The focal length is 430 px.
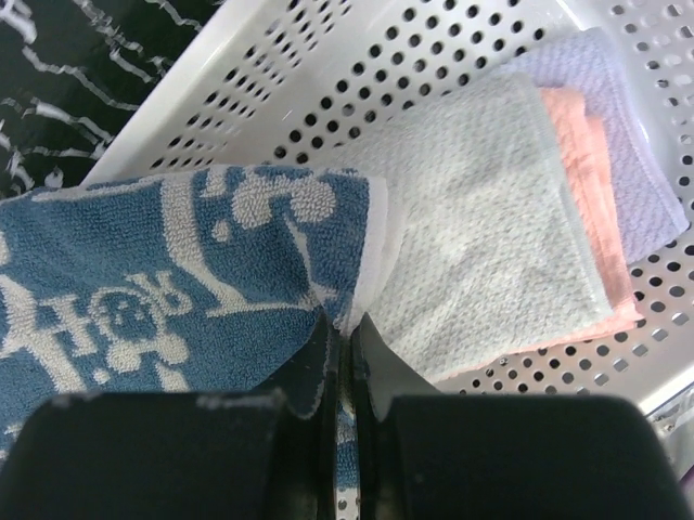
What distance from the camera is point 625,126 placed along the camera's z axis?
208 millimetres

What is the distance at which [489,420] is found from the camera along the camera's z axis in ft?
0.108

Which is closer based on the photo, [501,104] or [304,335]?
[304,335]

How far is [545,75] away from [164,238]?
0.192 m

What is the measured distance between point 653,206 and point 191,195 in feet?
0.746

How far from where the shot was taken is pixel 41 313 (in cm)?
15.0

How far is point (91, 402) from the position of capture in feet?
0.112

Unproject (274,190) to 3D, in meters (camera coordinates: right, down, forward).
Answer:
(-0.024, -0.023, 0.132)

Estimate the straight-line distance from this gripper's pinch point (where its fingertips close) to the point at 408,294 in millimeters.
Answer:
72

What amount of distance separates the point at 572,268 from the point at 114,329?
0.193 m

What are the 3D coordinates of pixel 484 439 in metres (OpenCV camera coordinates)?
(0.010, 0.013, 0.032)

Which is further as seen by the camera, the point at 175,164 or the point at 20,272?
the point at 175,164

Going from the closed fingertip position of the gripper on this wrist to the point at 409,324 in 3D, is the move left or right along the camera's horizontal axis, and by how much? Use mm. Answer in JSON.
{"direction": "right", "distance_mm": 32}

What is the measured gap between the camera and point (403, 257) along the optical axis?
0.674ft

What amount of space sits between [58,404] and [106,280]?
0.409 ft

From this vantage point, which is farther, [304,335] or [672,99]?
[672,99]

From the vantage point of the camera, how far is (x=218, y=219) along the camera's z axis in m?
0.134

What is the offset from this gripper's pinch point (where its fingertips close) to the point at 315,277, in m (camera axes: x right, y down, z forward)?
(-0.010, -0.015, -0.014)

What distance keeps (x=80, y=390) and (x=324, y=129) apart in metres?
0.164

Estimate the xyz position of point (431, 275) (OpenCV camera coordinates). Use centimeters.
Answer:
(3.9, 0.5, 21.1)

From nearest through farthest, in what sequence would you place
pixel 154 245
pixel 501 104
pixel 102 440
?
pixel 102 440, pixel 154 245, pixel 501 104

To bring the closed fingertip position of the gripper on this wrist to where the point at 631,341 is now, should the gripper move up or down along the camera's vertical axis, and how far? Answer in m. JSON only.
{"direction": "down", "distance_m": 0.021}

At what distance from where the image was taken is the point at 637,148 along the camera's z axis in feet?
0.698

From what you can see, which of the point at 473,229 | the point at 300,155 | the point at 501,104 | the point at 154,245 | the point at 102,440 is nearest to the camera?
the point at 102,440

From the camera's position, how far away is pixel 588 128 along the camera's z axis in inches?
7.72

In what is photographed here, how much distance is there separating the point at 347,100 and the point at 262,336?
13.7cm

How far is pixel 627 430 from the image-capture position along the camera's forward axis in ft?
0.107
